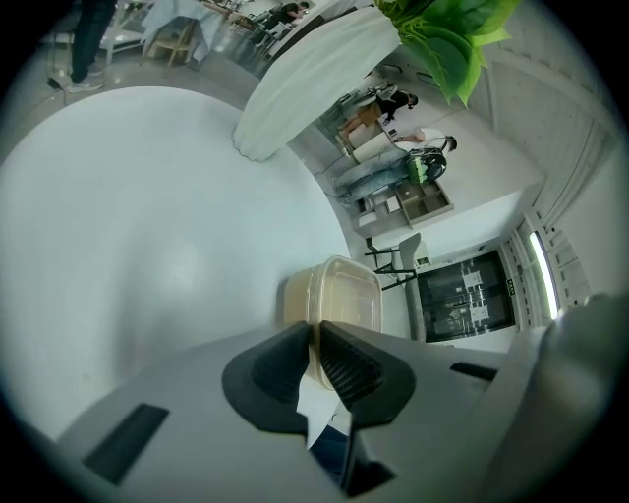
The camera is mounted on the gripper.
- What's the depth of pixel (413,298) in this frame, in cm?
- 359.1cm.
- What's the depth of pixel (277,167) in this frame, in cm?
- 19.4cm.
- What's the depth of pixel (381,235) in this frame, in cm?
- 211.2cm.
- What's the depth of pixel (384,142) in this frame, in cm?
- 209.4cm.
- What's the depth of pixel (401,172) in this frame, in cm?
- 142.6cm.
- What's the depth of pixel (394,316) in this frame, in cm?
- 267.6cm.
